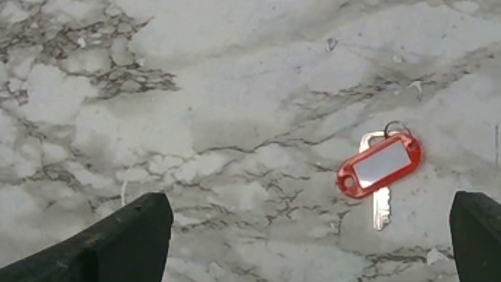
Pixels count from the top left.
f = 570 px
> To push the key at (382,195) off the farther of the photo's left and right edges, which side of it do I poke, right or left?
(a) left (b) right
b
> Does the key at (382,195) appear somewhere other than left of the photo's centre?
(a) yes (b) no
a
